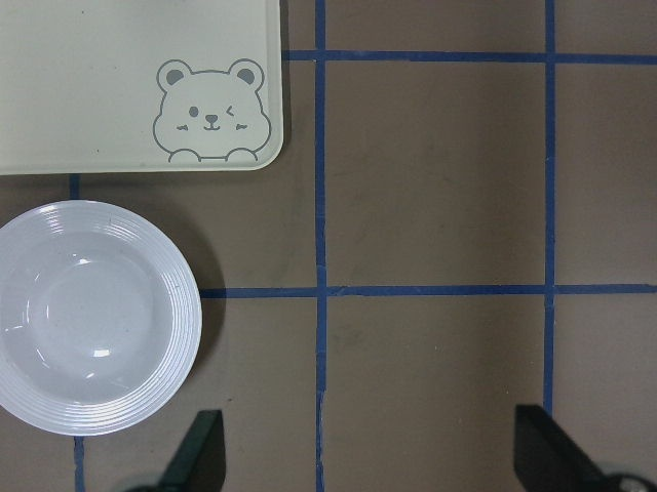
1. In this wrist-cam shot, is the plate near (101, 302) on the left or the right side of the fingers?
Left.
2. What's the depth to the plate near (101, 302) (inches)? Roughly is fine. Don't use digits.
Nineteen inches.
